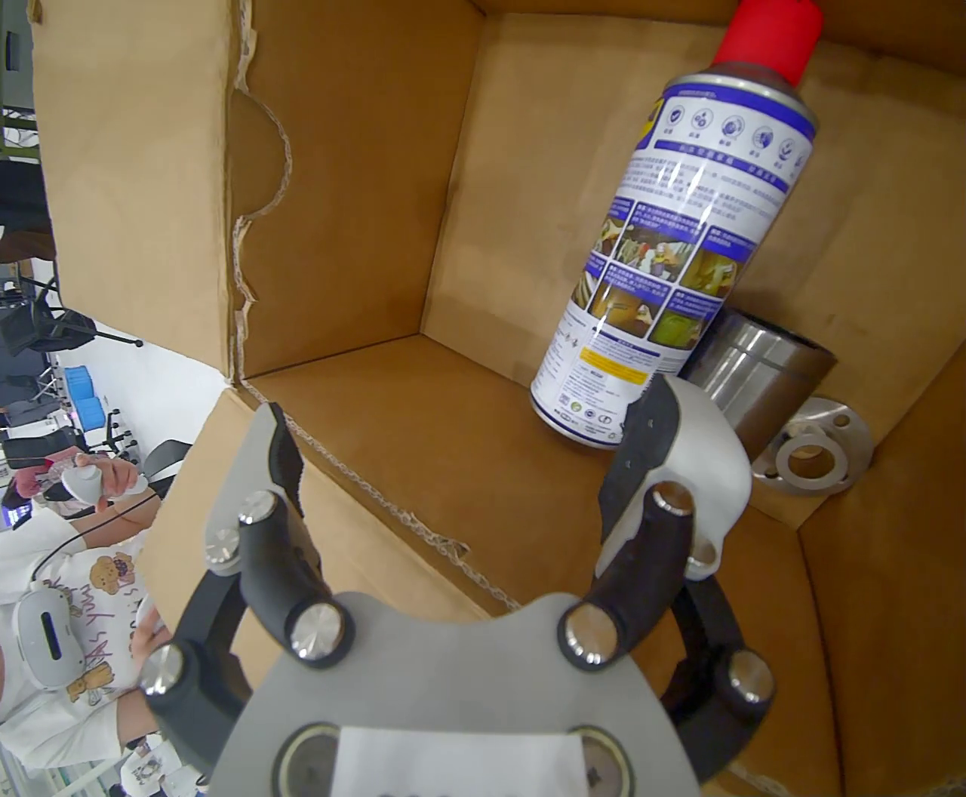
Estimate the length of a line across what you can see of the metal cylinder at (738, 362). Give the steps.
Physical span ≈ 5.0 cm
Edges: (705, 335), (795, 410)
Span in pixels = √((795 − 705)² + (410 − 335)²) = 117 px
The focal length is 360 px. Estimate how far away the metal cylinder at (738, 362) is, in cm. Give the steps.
Depth = focal length × physical span ÷ span in pixels = 360 × 5.0 ÷ 117 = 15.4 cm
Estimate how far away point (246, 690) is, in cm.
6.4
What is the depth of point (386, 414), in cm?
20.0
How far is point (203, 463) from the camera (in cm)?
19.0
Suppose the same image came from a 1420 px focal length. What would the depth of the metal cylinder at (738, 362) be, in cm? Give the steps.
Depth = focal length × physical span ÷ span in pixels = 1420 × 5.0 ÷ 117 = 60.7 cm
